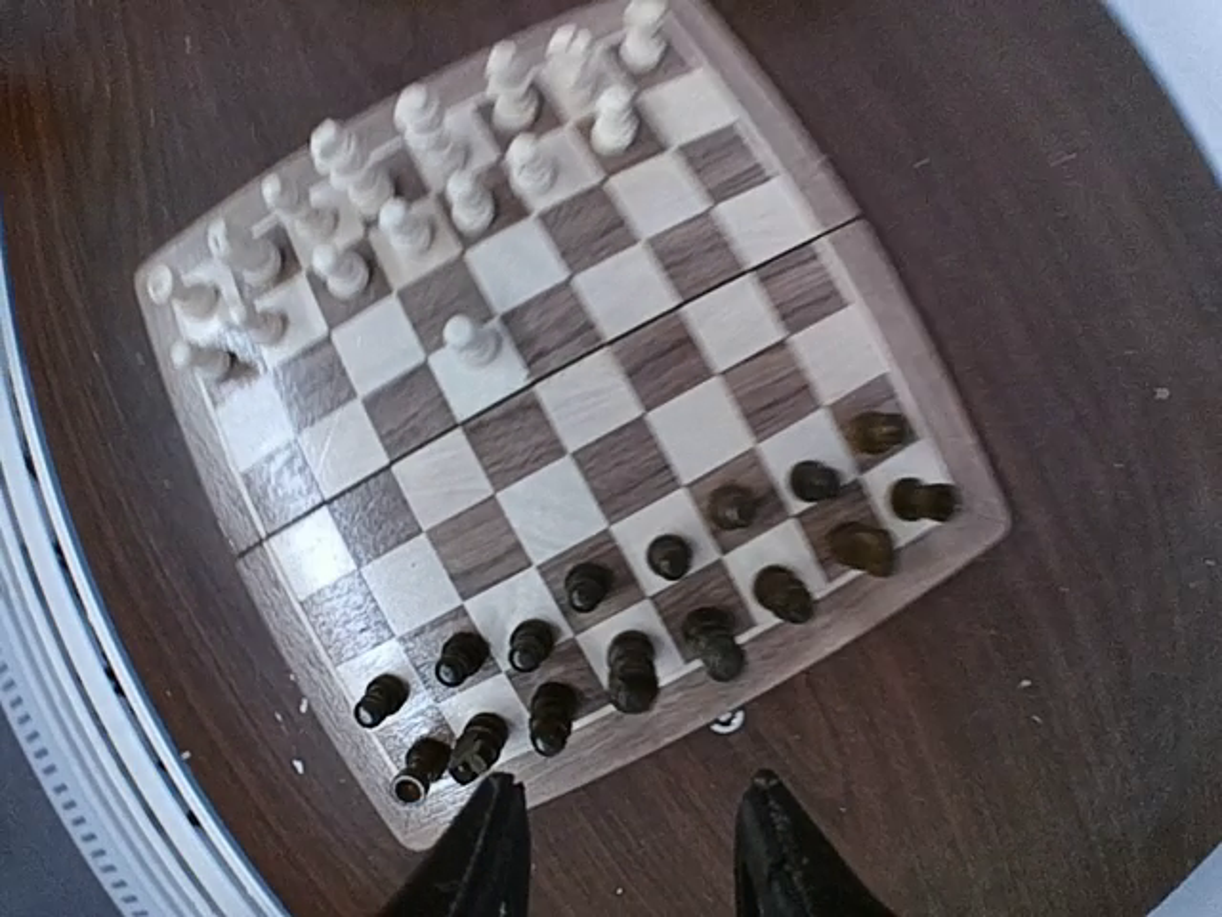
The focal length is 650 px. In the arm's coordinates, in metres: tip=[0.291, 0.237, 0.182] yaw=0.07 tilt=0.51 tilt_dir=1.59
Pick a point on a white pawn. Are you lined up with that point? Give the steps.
White pawn: pixel (346, 272)
Going straight down, the gripper lands at: (620, 665)
Offset right in the picture ~ -0.101 m
Offset up in the picture ~ 0.136 m
Picture right, in the arm's axes = (cos(yaw), sin(yaw)) = (cos(0.07), sin(0.07)) = (0.998, 0.070)
Picture up, in the arm's axes = (-sin(yaw), cos(yaw)) = (-0.070, 0.998)
Move = offset right * picture right + offset up * picture up = -0.101 * (0.998, 0.070) + 0.136 * (-0.070, 0.998) = (-0.110, 0.129) m
New position = tip + move = (0.291, 0.237) + (-0.110, 0.129) = (0.181, 0.366) m
Length of the move = sqrt((-0.110)**2 + 0.129**2) = 0.170 m
Lined up (within 0.02 m)? 0.170 >= 0.02, so no
